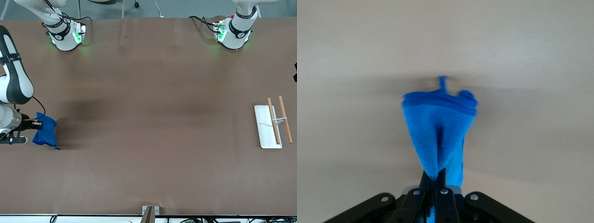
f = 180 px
Q: Next: depth of the towel near 439,135 minus depth of the surface at 494,200. No need to be exact. Write numbers in words.
A: Five centimetres
Q: How far away does the surface at 435,78 sit from the point where this was shot? No need to be exact. Write numbers in words.
A: Twenty-seven centimetres
Q: What's the camera's distance to the surface at 358,213? No need to be exact. Write numbers in words.
A: Ten centimetres
Q: How far is the surface at 385,121 from where the picture was taken? No need to be exact. Write numbers in words.
A: Twenty-nine centimetres
Q: Any idea how far the surface at 385,121 is from the towel near 439,135? No need to be exact. Write numbers in words.
A: Sixteen centimetres
Q: Kindly provide the distance between the surface at 435,78 and the surface at 358,213. No need to be exact. Write numbers in words.
A: Twenty centimetres
